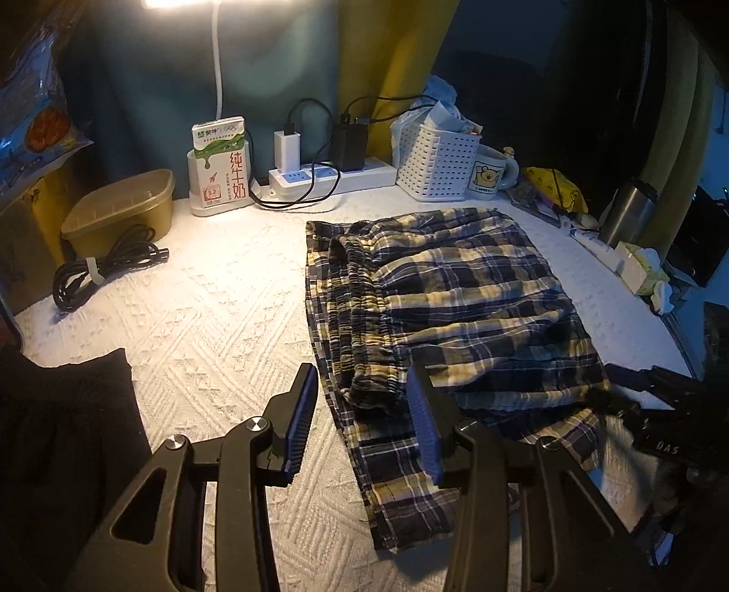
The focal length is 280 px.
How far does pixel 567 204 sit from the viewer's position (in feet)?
1.345

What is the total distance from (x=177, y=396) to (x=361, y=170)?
1.217 feet

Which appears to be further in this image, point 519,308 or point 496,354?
point 519,308

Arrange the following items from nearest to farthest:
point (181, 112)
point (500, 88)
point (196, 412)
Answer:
point (196, 412)
point (181, 112)
point (500, 88)

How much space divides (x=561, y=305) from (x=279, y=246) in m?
0.280

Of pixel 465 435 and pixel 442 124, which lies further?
pixel 442 124

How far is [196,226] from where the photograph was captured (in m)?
0.292

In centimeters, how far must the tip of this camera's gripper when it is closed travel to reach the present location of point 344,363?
4.4

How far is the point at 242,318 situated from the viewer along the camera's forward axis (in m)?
0.213

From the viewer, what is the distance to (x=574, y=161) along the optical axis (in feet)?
1.752

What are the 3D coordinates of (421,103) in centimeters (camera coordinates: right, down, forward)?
(9.2, -31.0, 35.4)

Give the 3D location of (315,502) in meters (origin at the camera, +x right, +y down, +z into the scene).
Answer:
(-0.027, 0.118, 0.130)

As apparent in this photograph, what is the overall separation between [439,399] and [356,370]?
0.068m

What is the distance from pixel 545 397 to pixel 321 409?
158mm

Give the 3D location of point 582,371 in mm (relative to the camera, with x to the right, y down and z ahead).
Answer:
(185, 60, 177)

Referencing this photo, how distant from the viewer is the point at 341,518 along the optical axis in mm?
125

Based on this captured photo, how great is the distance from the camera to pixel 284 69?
9.48 inches

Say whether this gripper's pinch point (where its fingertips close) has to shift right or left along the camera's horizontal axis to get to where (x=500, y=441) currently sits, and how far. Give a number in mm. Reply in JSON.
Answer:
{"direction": "right", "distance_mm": 40}

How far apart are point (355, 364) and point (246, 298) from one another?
0.125 meters

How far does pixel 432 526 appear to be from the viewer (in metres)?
0.107

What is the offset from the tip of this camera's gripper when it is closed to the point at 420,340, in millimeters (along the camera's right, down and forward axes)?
(36, -10, 38)

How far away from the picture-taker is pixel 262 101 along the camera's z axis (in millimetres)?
277

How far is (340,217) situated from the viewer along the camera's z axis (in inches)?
13.06

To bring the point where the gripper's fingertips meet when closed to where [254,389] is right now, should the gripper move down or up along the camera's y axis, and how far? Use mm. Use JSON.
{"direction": "down", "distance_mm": 26}

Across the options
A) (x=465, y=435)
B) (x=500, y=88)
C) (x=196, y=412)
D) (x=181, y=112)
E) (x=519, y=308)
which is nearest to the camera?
(x=465, y=435)

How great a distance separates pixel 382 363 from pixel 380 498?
78 millimetres

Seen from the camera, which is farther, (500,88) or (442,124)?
(500,88)
